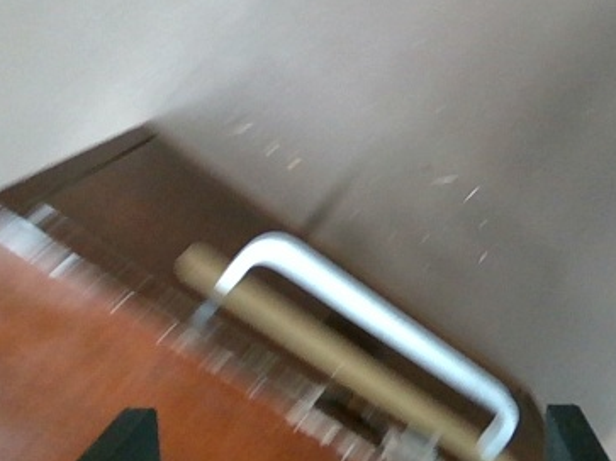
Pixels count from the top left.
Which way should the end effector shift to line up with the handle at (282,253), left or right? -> Left.
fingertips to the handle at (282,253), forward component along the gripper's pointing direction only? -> 5 inches.
